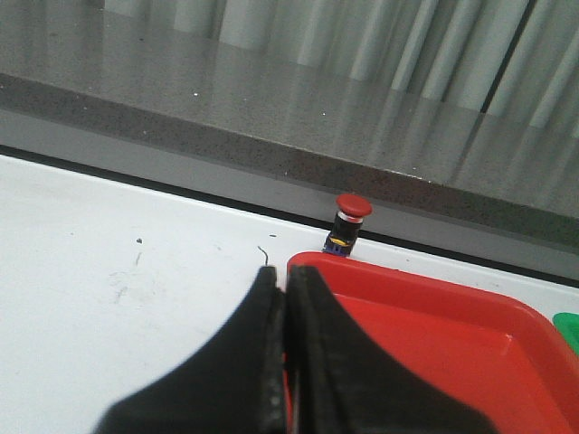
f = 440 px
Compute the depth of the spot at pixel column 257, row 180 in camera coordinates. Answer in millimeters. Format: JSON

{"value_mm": 541}

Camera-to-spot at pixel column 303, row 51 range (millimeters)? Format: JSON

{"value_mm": 1087}

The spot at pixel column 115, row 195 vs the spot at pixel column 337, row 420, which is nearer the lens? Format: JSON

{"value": "spot at pixel column 337, row 420"}

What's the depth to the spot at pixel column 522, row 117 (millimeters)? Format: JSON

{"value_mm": 1158}

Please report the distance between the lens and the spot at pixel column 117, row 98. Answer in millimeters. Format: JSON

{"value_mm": 506}

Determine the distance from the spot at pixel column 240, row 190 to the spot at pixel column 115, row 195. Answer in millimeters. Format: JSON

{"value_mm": 143}

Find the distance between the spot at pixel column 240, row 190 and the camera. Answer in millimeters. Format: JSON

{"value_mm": 549}

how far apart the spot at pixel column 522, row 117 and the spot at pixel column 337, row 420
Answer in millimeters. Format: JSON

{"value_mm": 1268}

